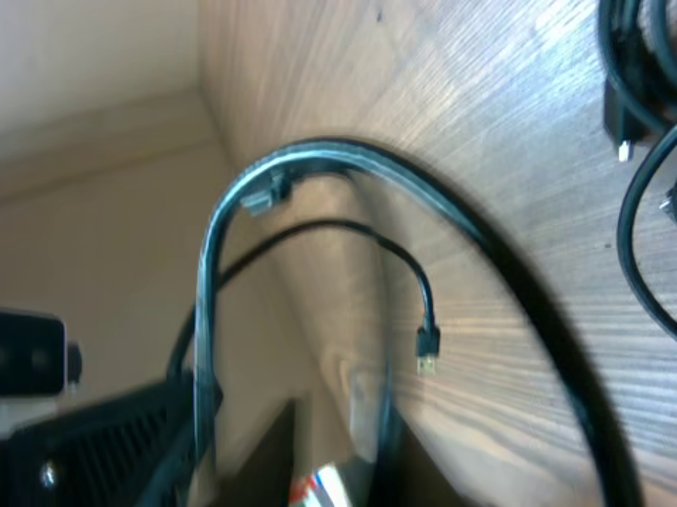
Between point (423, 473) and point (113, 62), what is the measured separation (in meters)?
0.82

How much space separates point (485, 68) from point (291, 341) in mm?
717

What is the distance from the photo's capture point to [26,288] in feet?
2.60

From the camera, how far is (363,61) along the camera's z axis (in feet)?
1.16

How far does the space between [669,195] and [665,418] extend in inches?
4.80

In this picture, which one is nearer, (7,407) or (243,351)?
(7,407)

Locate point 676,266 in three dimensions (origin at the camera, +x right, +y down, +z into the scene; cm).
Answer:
(14.7, 0.6, 19.6)

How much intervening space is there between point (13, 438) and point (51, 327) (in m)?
0.07

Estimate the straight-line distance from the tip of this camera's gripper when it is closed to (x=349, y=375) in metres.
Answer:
0.66

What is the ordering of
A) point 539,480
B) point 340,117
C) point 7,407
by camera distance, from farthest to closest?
1. point 340,117
2. point 539,480
3. point 7,407

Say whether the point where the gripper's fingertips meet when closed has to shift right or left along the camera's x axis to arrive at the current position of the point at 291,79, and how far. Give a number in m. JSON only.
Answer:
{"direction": "left", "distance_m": 0.051}

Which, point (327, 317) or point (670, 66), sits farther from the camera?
point (327, 317)

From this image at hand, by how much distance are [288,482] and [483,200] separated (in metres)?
0.24

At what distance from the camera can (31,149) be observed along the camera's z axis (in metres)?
0.81

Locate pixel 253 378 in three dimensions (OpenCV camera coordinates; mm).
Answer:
(-160, 235, 861)

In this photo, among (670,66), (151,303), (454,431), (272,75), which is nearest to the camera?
(670,66)

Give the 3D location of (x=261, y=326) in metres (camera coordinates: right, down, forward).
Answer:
(-0.146, 0.139, 0.877)

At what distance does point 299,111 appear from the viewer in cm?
49.8

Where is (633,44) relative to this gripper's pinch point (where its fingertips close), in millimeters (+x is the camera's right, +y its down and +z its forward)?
(106, -110, 67)

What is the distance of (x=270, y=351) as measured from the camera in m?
0.88

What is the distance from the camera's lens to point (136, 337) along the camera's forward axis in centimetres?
82.8

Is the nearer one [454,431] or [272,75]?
[454,431]

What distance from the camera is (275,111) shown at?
56.5 centimetres

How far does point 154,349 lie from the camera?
2.733 ft

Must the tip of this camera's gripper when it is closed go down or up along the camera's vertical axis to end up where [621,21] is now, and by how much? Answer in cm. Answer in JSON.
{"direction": "up", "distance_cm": 11.9}

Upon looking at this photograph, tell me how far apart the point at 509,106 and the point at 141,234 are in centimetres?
75.8

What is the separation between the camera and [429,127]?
0.31 meters
